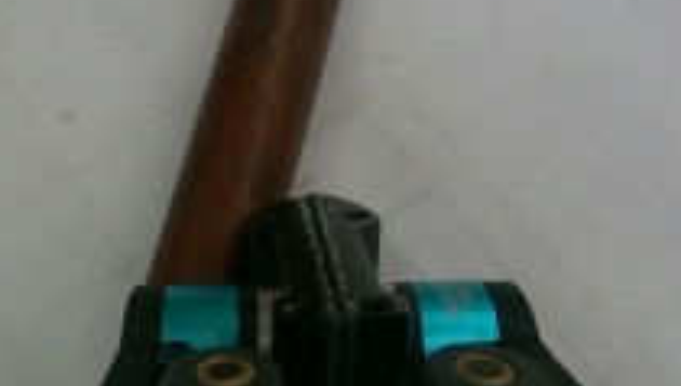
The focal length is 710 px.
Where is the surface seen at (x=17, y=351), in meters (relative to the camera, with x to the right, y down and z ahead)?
(-0.051, 0.025, 0.105)

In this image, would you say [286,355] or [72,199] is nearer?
[286,355]

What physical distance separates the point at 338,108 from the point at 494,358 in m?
0.062

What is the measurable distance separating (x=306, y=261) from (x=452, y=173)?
0.148ft

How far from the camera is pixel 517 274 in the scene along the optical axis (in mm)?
114

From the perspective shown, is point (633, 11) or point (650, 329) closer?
point (650, 329)

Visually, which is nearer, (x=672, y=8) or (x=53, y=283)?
(x=53, y=283)

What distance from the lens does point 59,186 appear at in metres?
0.116

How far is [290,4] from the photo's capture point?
0.312 feet

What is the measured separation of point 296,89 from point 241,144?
0.011 meters

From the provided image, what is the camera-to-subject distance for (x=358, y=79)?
12.6 cm

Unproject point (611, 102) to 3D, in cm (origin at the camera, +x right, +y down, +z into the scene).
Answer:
(4.4, -1.5, 12.6)

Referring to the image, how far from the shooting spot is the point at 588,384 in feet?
0.356

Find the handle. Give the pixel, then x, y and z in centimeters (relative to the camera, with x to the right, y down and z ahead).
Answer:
(264,72), at (-1.0, -1.6, 9.2)

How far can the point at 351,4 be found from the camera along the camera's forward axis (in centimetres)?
13.2

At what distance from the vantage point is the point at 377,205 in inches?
4.61

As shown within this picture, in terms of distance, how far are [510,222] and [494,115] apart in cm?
1.9

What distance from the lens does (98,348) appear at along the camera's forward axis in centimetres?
10.6
